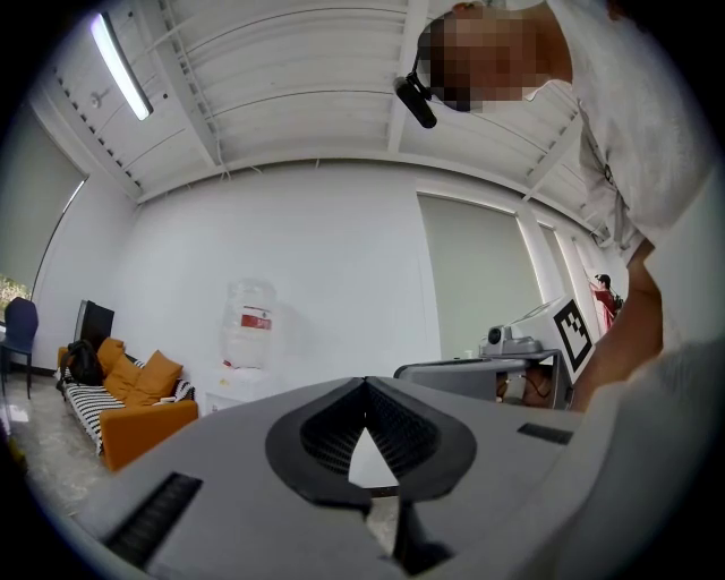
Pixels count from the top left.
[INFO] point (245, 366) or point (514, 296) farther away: point (514, 296)
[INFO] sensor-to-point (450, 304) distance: 1.24 metres
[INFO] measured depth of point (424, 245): 1.26 metres
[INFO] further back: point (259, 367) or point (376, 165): point (376, 165)
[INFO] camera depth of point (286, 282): 1.10 metres
